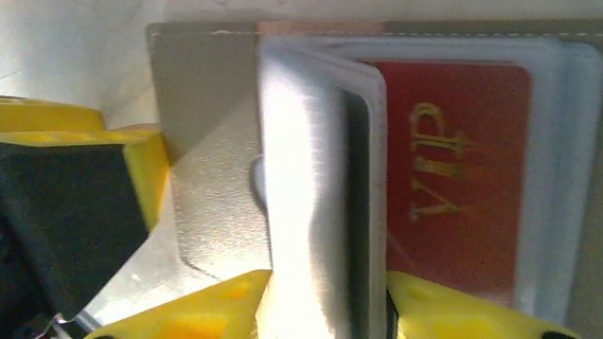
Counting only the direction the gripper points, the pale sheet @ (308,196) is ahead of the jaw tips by 1.1 centimeters.
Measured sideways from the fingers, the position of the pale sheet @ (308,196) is 0.4 centimeters to the left.
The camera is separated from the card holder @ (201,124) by 15.9 centimeters.
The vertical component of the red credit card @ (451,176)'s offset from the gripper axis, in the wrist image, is 2.2 centimeters up.
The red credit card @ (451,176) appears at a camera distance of 9.6 centimeters.
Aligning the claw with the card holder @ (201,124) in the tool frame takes 4.7 centimeters to the left and 0.6 centimeters up.
